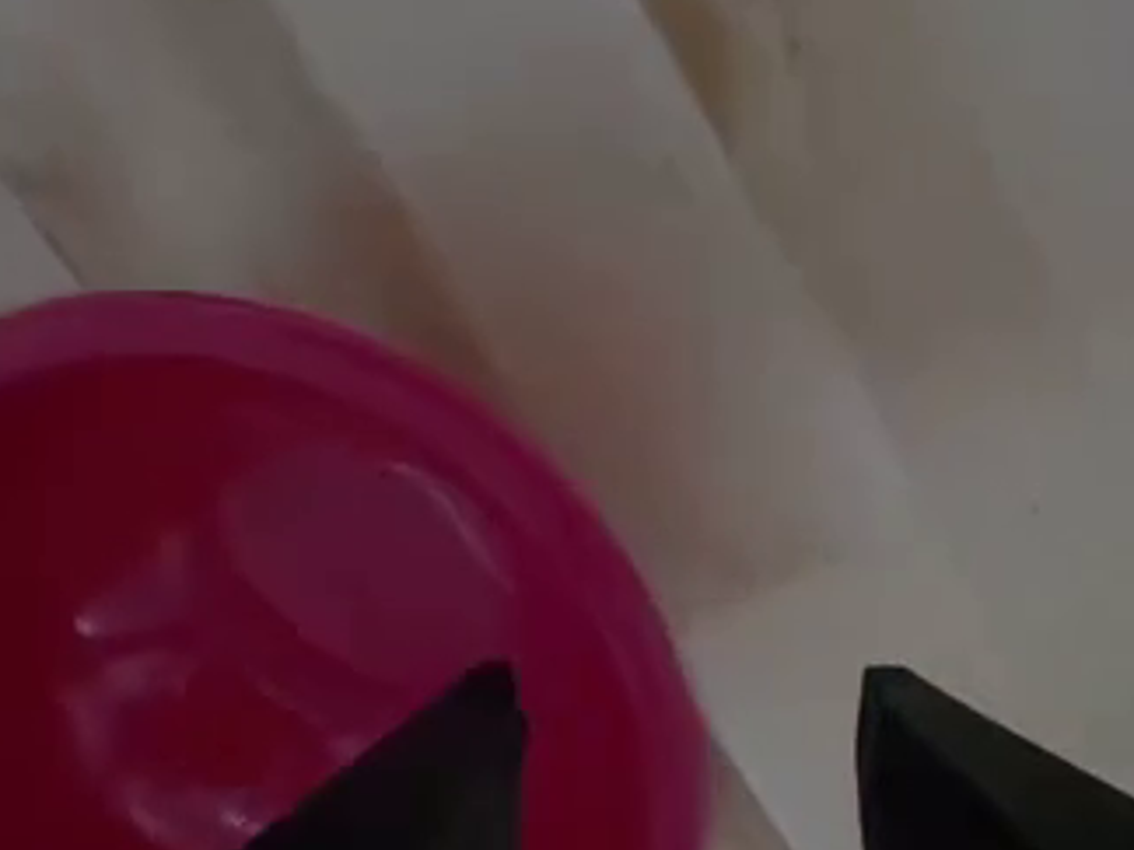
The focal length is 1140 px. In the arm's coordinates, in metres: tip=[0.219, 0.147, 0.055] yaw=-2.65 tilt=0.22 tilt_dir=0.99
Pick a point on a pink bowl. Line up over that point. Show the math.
Pink bowl: pixel (190, 641)
Going straight down, the gripper lands at: (746, 451)
Gap right in the image ≈ -0.074 m
Gap up in the image ≈ -0.024 m
Image right, in the arm's axes = (cos(yaw), sin(yaw)) = (cos(-2.65), sin(-2.65)) = (-0.882, -0.472)
Image up, in the arm's axes = (-sin(yaw), cos(yaw)) = (0.472, -0.882)
Move = gap right × image right + gap up × image up = -0.074 × (-0.882, -0.472) + (-0.024) × (0.472, -0.882) = (0.054, 0.056) m
Goal = tip + move = (0.219, 0.147) + (0.054, 0.056) = (0.273, 0.203) m
Distance to move = √(0.054² + 0.056²) = 0.078 m
Lined up before moving (within 0.02 m)? 0.078 ≥ 0.02, so no
